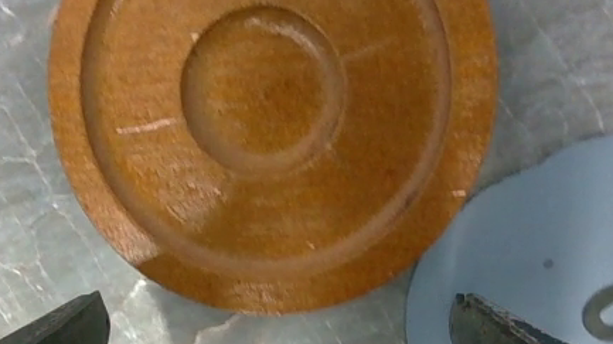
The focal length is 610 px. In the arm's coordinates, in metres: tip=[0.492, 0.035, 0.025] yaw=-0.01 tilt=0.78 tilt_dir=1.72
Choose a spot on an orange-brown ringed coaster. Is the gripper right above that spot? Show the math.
Orange-brown ringed coaster: at (275, 71)
Where the gripper would land: (279, 301)
Offset right in the picture ≈ -0.002 m
Offset up in the picture ≈ 0.057 m
Picture right, in the arm's axes = (cos(yaw), sin(yaw)) = (cos(-0.01), sin(-0.01)) = (1.000, -0.010)
Picture up, in the arm's axes = (-sin(yaw), cos(yaw)) = (0.010, 1.000)
Move = offset right × picture right + offset up × picture up = -0.002 × (1.000, -0.010) + 0.057 × (0.010, 1.000) = (-0.001, 0.057) m
Goal = tip + move = (0.492, 0.035) + (-0.001, 0.057) = (0.491, 0.092) m
Length of the move = √((-0.001)² + 0.057²) = 0.057 m
Lined up (within 0.02 m)? 0.057 ≥ 0.02, so no
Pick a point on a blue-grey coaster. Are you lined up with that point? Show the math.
Blue-grey coaster: at (609, 245)
Where the gripper would land: (279, 301)
Offset right in the picture ≈ 0.080 m
Offset up in the picture ≈ 0.015 m
Picture right, in the arm's axes = (cos(yaw), sin(yaw)) = (cos(-0.01), sin(-0.01)) = (1.000, -0.010)
Picture up, in the arm's axes = (-sin(yaw), cos(yaw)) = (0.010, 1.000)
Move = offset right × picture right + offset up × picture up = 0.080 × (1.000, -0.010) + 0.015 × (0.010, 1.000) = (0.080, 0.014) m
Goal = tip + move = (0.492, 0.035) + (0.080, 0.014) = (0.572, 0.049) m
Length of the move = √(0.080² + 0.014²) = 0.081 m
Lined up (within 0.02 m)? 0.081 ≥ 0.02, so no
